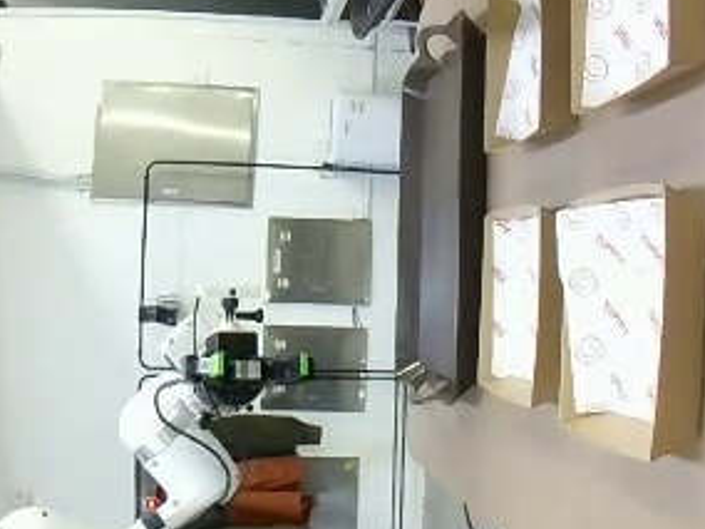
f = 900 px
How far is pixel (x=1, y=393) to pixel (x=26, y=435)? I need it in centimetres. 24.4 centimetres
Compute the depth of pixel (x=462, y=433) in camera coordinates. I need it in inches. 35.1 inches
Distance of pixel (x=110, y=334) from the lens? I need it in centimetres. 432.2 centimetres
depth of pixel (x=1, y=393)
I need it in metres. 4.215 metres
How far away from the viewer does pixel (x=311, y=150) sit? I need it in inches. 179.4 inches
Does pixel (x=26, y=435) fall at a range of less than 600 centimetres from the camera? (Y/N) Y
